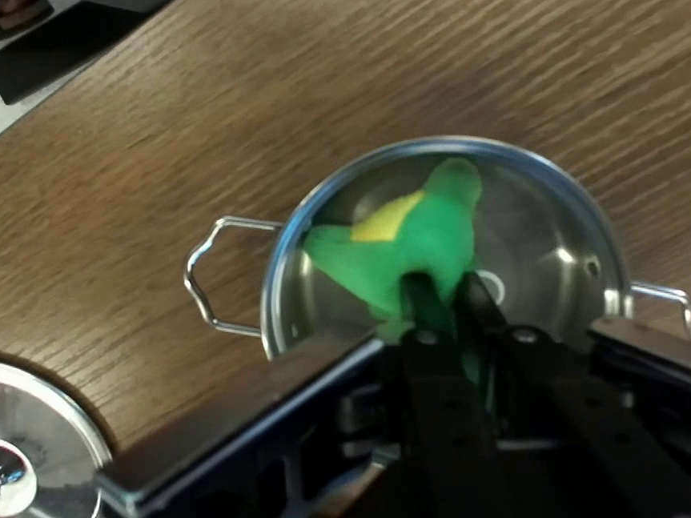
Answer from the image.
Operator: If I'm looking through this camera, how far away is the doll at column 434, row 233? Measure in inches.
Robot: ~6.7 in
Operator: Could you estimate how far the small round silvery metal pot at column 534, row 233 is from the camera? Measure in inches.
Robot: ~7.2 in
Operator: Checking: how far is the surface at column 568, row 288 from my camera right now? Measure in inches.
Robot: ~7.2 in
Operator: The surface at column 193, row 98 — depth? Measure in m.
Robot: ~0.185 m
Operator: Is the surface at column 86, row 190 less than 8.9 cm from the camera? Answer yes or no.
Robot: no
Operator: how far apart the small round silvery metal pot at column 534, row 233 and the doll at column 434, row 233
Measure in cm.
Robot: ~3.5 cm
